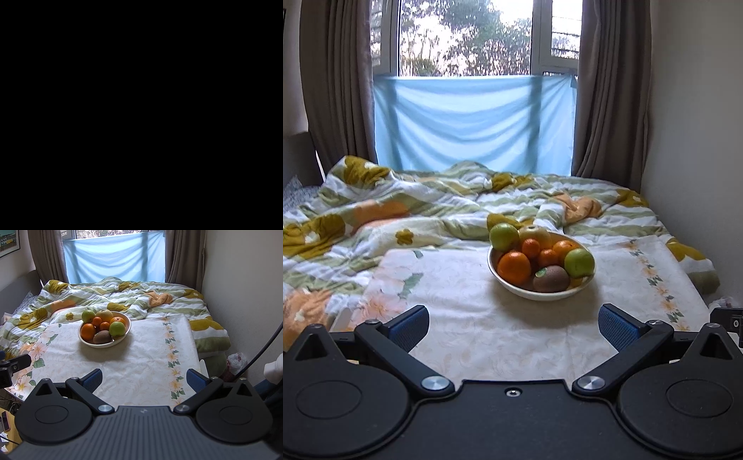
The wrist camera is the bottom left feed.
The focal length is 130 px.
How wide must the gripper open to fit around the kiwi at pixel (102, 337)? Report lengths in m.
0.042
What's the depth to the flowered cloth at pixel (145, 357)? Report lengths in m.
0.394
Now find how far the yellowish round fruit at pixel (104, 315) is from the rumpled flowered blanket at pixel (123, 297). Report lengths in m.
0.672
